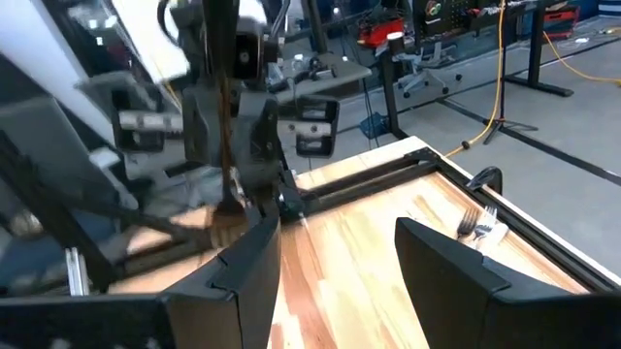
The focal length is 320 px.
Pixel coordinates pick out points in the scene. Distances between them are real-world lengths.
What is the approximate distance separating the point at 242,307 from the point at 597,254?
1806mm

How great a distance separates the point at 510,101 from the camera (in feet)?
9.068

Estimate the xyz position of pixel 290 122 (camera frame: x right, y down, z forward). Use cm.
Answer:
(-2.3, -4.6, 28.0)

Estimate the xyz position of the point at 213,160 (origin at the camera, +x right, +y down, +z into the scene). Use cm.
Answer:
(-7.3, -1.0, 22.2)

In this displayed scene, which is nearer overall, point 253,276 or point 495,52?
point 253,276

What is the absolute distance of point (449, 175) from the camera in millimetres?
645

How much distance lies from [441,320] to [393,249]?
471 mm

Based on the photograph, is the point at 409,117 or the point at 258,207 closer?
the point at 258,207

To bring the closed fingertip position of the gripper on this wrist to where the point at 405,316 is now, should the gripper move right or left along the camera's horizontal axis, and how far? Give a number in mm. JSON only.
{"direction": "right", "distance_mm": 108}

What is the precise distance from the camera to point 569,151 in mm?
1977

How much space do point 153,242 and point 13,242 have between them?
1481 millimetres

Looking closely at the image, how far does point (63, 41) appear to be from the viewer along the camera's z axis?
283.4cm

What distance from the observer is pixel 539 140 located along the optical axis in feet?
7.090

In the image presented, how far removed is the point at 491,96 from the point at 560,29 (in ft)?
5.042

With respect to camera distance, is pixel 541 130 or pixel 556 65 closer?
pixel 541 130

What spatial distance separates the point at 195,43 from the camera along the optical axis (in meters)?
0.295

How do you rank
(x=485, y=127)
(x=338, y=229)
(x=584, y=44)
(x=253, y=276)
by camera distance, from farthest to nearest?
(x=584, y=44)
(x=485, y=127)
(x=338, y=229)
(x=253, y=276)

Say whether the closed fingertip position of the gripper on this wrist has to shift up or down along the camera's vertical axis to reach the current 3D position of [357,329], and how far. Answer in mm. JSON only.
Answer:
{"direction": "down", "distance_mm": 191}

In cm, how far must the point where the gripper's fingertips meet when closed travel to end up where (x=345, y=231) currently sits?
49.6

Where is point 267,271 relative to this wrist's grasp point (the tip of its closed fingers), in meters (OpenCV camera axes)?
(-0.023, 0.006, -0.029)

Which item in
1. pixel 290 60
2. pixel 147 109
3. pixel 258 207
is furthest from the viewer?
pixel 290 60

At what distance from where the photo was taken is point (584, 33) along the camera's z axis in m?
3.571

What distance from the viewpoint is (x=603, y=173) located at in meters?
1.740

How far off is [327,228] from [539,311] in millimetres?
574

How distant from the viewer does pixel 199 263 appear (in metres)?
0.620

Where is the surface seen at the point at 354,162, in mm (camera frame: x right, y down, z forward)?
(96, -29, 795)

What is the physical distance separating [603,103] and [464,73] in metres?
1.455
